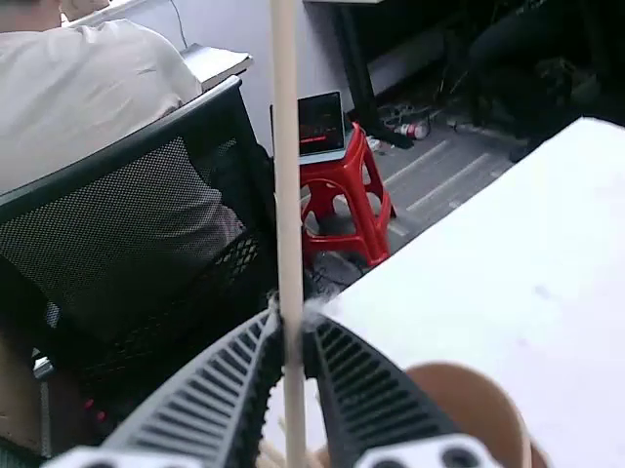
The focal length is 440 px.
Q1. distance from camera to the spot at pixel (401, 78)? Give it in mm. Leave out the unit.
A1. 2052

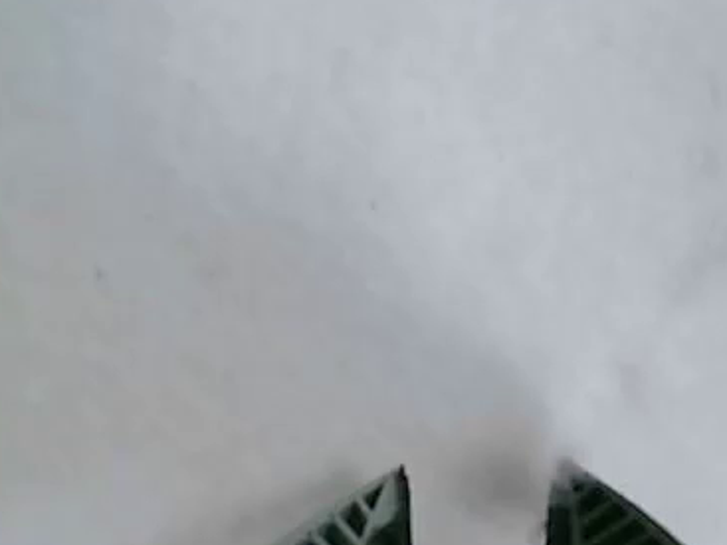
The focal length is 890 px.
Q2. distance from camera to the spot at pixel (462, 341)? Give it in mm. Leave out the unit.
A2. 143

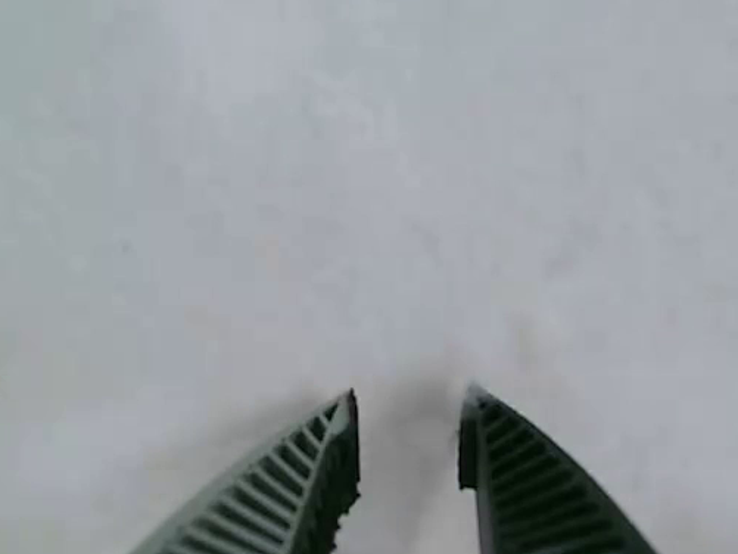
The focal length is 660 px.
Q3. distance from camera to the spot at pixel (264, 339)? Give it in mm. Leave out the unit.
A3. 144

